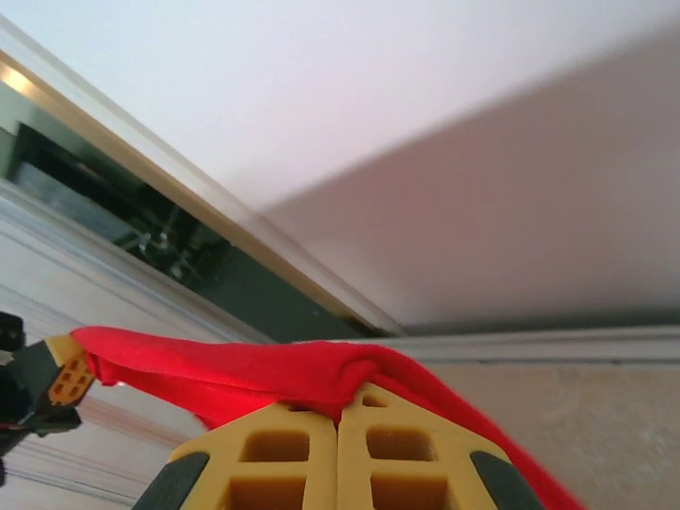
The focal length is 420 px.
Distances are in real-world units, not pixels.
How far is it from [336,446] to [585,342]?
564 mm

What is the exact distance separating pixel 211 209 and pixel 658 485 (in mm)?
653

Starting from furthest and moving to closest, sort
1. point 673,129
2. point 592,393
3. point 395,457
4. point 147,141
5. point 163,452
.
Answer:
point 163,452
point 147,141
point 592,393
point 673,129
point 395,457

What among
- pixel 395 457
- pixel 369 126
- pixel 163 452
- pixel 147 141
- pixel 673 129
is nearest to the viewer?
pixel 395 457

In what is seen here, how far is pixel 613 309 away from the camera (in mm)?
552

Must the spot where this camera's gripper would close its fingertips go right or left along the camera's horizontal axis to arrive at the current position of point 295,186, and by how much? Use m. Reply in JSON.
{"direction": "left", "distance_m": 0.056}

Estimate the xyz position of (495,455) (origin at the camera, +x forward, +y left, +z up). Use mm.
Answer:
(63, -24, -31)

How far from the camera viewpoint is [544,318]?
2.056 feet

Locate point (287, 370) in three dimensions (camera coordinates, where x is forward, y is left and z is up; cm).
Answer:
(8.8, 1.1, -2.5)

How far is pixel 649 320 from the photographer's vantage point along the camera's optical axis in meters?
0.545

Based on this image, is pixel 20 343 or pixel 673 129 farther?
pixel 20 343

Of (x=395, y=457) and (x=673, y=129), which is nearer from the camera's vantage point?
(x=395, y=457)

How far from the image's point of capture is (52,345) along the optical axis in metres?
0.383

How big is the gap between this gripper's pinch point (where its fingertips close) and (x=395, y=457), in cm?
2.3

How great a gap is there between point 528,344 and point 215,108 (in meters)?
0.511

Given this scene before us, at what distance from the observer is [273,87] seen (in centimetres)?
42.8

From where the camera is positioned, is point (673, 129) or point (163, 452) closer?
point (673, 129)

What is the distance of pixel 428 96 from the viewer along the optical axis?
378 mm

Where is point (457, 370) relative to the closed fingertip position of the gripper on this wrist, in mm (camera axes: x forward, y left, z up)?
(534, -180, -143)

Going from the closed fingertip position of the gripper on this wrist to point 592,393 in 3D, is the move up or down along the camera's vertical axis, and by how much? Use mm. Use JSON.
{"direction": "down", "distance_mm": 131}

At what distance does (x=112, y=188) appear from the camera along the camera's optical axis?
379.2cm

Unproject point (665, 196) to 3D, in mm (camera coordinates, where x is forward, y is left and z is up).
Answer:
(384, -304, 52)

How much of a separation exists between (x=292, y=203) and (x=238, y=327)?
0.428m

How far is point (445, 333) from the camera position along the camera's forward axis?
793 mm

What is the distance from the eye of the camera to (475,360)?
2.034 ft

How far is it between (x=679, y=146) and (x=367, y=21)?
276mm

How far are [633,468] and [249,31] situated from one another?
0.569 m
